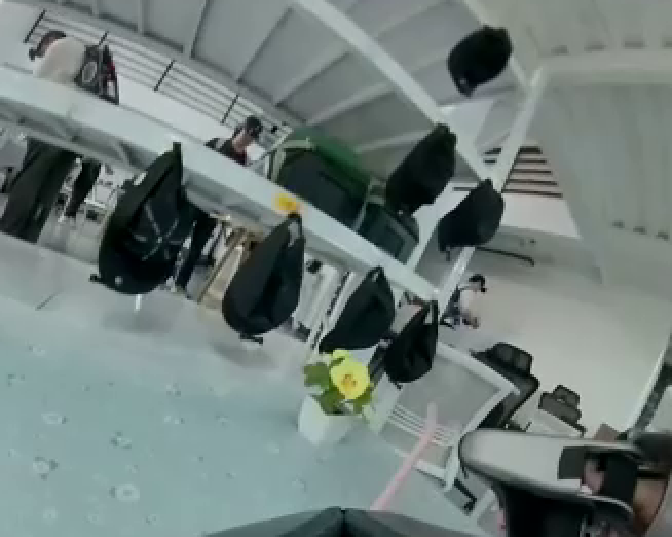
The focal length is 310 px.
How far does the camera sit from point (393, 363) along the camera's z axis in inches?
36.03

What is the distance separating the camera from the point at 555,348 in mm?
3608

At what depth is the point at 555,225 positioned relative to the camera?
3.463 meters

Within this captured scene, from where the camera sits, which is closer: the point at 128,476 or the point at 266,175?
the point at 128,476

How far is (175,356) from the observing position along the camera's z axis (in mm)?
548

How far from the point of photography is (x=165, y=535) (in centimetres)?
16.6

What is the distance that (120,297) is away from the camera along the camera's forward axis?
76.5 centimetres

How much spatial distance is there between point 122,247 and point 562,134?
2892 mm

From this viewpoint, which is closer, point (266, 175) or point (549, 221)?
point (266, 175)

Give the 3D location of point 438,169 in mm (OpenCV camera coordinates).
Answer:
(247, -248, 764)

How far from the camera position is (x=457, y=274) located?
0.990 metres

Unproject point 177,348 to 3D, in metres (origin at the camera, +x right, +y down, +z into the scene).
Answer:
(-0.337, 0.156, 0.599)

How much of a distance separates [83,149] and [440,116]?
1.104m

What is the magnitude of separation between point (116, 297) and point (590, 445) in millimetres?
968

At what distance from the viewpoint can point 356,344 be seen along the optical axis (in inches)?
29.16

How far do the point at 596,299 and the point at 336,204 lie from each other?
14.355 feet

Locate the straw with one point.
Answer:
(399, 480)
